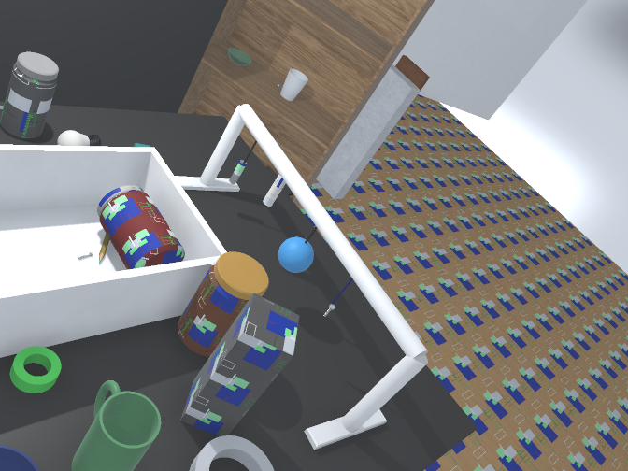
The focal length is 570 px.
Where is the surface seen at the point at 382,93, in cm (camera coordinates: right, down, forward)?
(31.0, -64.2, 260.9)

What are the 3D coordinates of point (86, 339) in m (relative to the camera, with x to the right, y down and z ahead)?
(-0.308, 0.141, 0.759)

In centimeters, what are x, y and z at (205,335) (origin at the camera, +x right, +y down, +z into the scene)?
(-15.6, 14.4, 81.1)

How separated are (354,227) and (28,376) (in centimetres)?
218.5

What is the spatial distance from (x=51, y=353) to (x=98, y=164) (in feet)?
1.055

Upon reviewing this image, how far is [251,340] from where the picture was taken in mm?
651

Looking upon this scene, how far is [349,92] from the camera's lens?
6.291ft

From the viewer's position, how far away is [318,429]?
84.2 cm

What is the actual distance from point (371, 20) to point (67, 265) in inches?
52.14

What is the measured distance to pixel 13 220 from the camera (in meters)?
0.835

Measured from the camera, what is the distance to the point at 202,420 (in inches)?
29.17

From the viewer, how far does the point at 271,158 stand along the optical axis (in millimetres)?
984

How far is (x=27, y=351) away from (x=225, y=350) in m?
0.243

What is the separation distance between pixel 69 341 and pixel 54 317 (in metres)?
0.073

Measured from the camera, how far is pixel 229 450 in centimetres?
73.2

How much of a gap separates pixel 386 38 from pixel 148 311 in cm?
132.1

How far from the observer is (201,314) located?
79.8 cm

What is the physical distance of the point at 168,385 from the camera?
775mm
